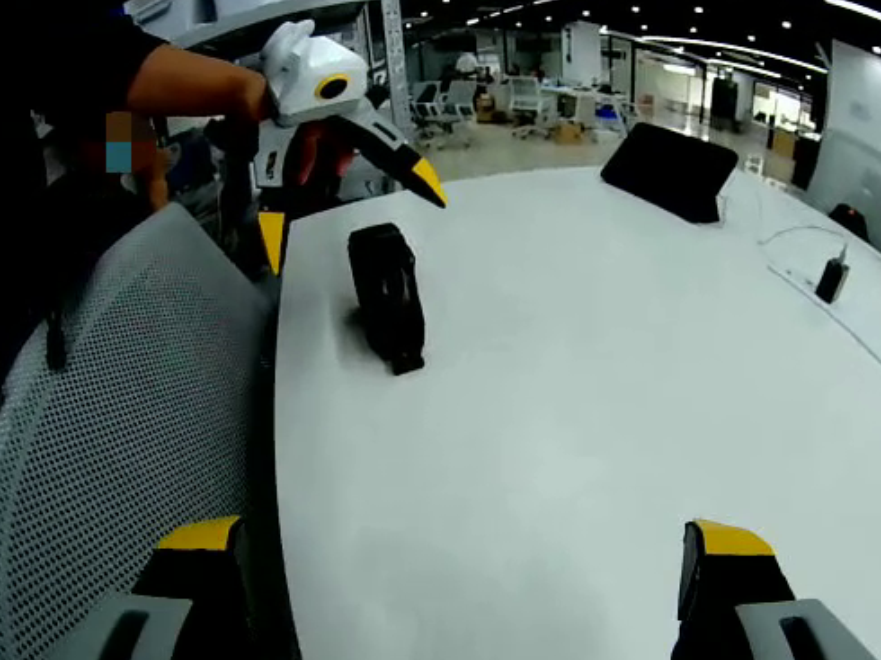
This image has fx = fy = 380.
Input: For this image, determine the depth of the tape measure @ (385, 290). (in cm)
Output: around 27 cm
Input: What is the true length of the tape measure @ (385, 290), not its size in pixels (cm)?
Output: around 11 cm
